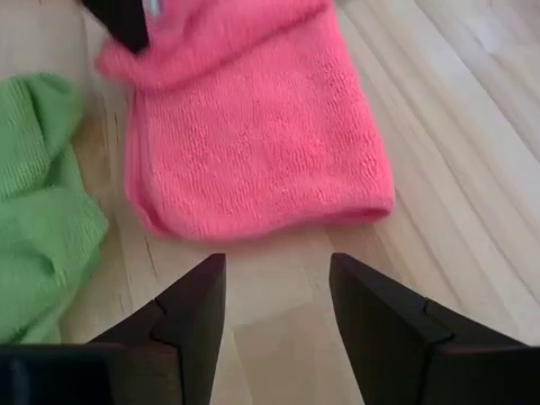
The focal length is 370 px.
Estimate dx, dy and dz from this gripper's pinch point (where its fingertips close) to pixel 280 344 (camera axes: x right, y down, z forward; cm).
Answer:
(0.1, 5.1, 7.0)

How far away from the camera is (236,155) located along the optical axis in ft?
0.689

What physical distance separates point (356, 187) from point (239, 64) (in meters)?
0.116

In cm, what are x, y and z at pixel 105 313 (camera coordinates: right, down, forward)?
(-8.4, 5.7, 18.1)

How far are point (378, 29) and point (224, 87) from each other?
0.133 metres

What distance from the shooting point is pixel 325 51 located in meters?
0.242

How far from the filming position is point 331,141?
0.211m

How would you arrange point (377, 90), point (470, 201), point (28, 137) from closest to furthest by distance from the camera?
point (28, 137)
point (470, 201)
point (377, 90)

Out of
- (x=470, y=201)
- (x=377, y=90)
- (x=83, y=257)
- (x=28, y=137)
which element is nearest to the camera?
(x=83, y=257)

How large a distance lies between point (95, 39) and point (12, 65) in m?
0.061

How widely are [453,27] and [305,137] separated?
16.6 centimetres

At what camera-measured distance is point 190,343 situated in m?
0.064

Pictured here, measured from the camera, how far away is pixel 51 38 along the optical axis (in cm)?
26.4

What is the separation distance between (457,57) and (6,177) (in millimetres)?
297

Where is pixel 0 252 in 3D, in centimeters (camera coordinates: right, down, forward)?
(-12.1, 2.3, 15.6)

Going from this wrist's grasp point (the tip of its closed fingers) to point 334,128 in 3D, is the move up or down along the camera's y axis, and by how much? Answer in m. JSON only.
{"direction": "up", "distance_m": 0.062}

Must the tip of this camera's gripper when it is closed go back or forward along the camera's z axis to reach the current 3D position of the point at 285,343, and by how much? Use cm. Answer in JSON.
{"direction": "forward", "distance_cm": 7.0}

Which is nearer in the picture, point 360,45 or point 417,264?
point 417,264

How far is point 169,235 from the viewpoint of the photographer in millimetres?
201

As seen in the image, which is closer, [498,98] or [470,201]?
[470,201]

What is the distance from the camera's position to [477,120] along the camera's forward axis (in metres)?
0.245

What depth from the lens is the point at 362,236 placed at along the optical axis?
20.4 centimetres

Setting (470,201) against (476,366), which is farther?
(470,201)

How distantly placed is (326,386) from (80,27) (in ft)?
0.968

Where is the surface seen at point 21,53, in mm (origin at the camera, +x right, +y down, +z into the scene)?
(-182, -109, 256)

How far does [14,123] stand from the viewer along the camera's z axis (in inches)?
7.41

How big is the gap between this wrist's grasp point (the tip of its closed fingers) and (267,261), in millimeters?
89
